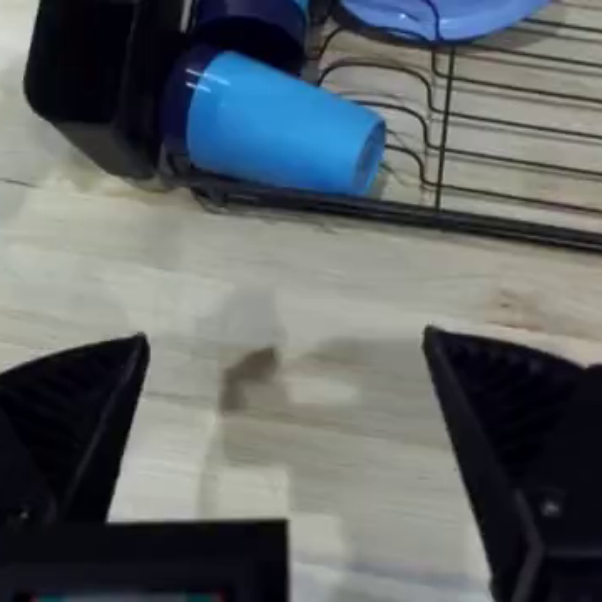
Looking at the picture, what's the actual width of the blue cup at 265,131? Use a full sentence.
Side to side, the width of the blue cup at 265,131 is about 63 millimeters.
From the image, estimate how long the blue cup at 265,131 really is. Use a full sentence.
The estimated length of the blue cup at 265,131 is 133 millimeters.
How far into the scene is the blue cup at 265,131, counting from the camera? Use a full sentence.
Looking through the camera, the blue cup at 265,131 is about 347 millimeters away.
